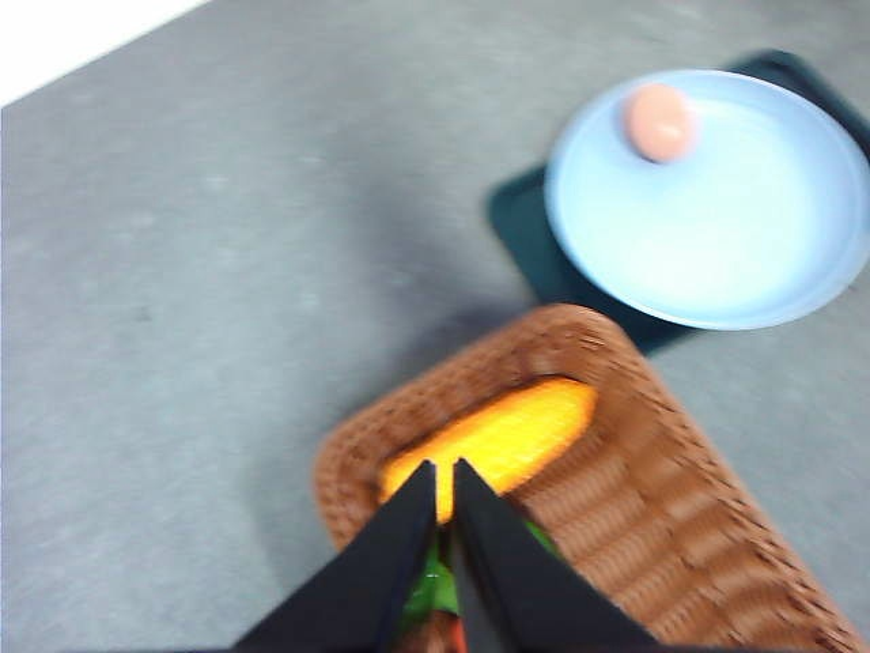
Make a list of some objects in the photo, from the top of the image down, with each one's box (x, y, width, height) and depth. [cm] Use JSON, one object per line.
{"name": "dark green tray", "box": [488, 50, 382, 302], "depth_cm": 46.7}
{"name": "light blue plate", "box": [545, 71, 325, 258], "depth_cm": 43.7}
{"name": "orange toy egg", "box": [625, 84, 71, 78], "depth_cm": 44.0}
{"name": "brown tray", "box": [315, 305, 552, 347], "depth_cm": 36.9}
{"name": "yellow toy vegetable", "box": [381, 377, 216, 147], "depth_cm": 35.1}

